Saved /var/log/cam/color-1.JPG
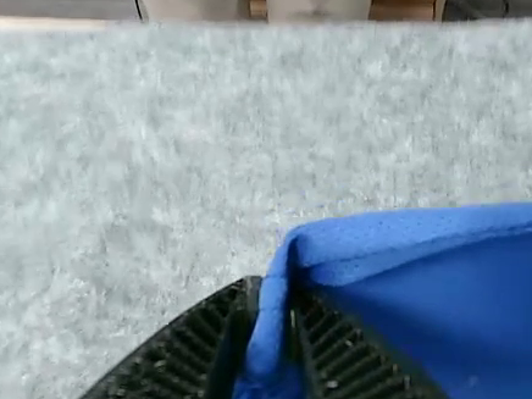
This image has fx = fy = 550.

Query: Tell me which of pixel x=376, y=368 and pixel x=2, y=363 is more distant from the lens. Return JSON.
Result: {"value": "pixel x=2, y=363"}
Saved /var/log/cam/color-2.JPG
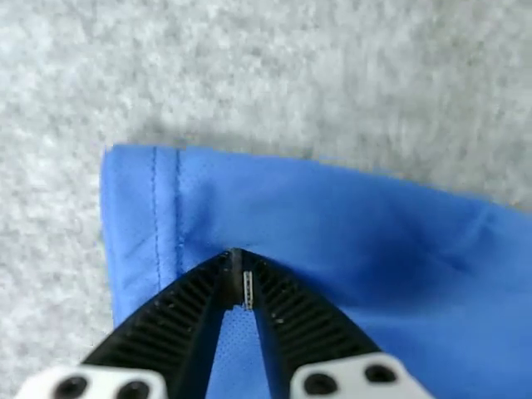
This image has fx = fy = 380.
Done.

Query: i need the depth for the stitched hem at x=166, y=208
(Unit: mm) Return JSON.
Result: {"value_mm": 118}
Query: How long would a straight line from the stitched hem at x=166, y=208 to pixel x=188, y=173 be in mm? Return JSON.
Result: {"value_mm": 13}
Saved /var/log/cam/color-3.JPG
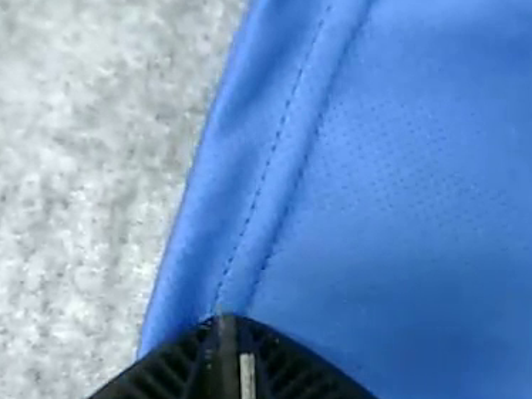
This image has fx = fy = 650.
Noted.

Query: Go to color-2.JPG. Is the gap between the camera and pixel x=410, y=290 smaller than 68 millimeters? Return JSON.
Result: {"value": false}
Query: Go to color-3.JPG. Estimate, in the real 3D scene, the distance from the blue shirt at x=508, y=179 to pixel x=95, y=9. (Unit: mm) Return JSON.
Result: {"value_mm": 79}
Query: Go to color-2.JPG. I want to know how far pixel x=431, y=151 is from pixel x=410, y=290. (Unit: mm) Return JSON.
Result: {"value_mm": 47}
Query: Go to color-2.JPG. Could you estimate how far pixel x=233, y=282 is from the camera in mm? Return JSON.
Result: {"value_mm": 117}
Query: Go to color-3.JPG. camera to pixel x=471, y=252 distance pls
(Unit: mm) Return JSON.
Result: {"value_mm": 119}
